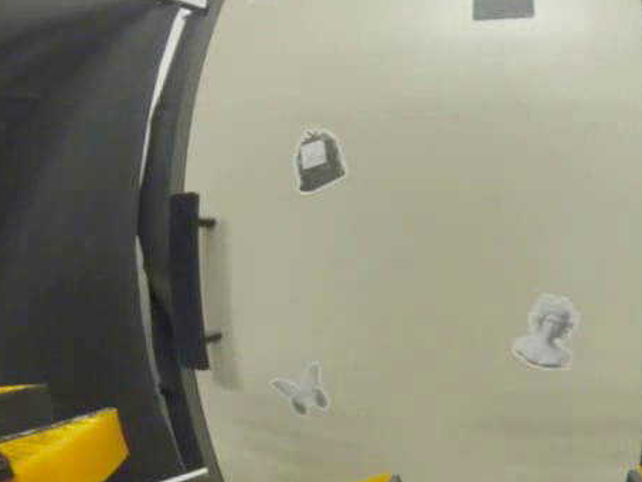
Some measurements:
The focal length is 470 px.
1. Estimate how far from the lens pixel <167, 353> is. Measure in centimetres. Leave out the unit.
116.1
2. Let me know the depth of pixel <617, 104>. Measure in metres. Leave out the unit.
0.219
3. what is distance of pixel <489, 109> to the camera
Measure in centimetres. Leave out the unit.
26.1
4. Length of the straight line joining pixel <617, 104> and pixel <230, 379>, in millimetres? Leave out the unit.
369
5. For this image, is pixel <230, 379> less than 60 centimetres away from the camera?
yes
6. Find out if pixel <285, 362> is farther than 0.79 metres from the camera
no
